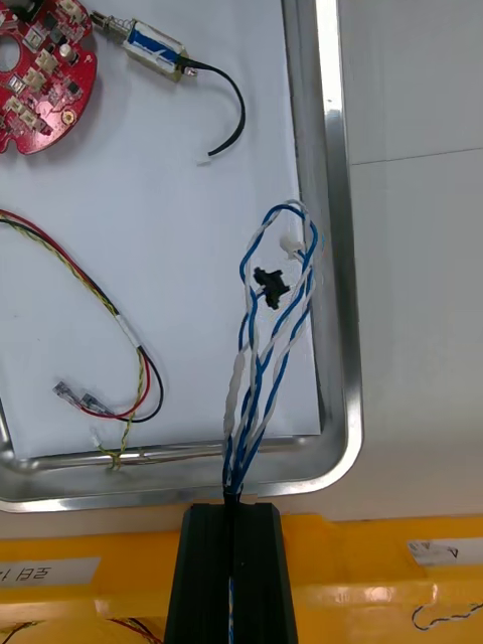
I need to know: is the point at x=121, y=519 over 40 centimetres from the camera? Answer yes or no.
No.

Say the depth of the point at x=90, y=182. Say it as you would aloud.
Twenty-three centimetres.

I want to know how far the point at x=112, y=291 is from the camera. Say it as you would aloud.
Twenty-five centimetres.

So how far is the point at x=299, y=278 from the point at x=193, y=465? Say it as you would aloud.
Fourteen centimetres.

